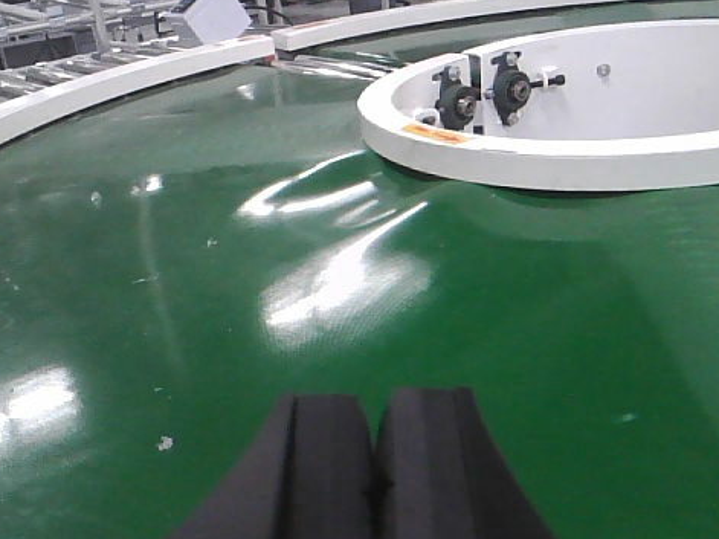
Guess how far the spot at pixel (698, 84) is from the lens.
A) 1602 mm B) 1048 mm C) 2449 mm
B
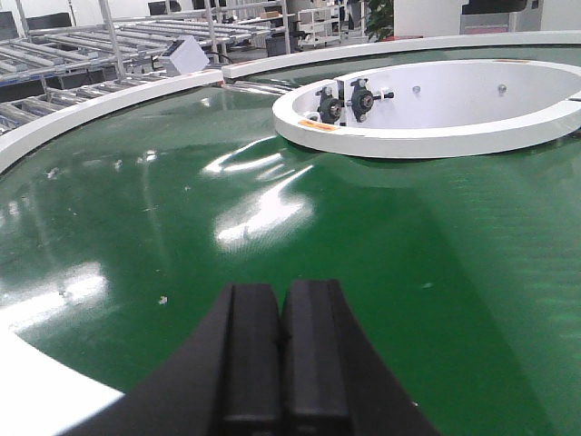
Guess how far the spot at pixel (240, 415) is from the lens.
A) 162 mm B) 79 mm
B
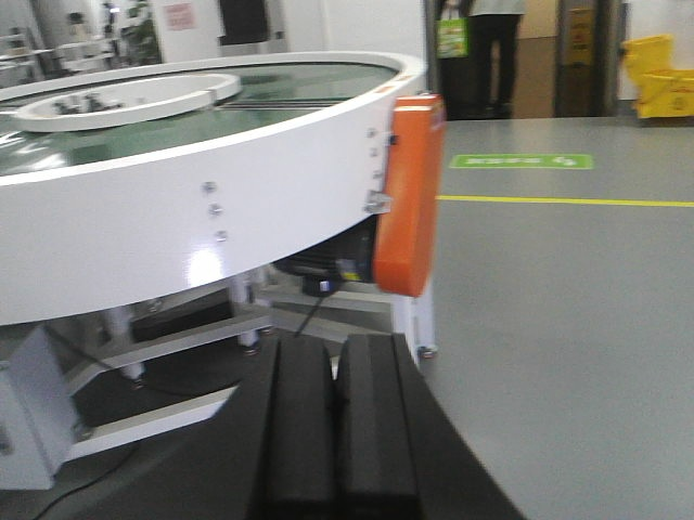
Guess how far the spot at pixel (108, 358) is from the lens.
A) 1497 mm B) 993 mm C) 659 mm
A
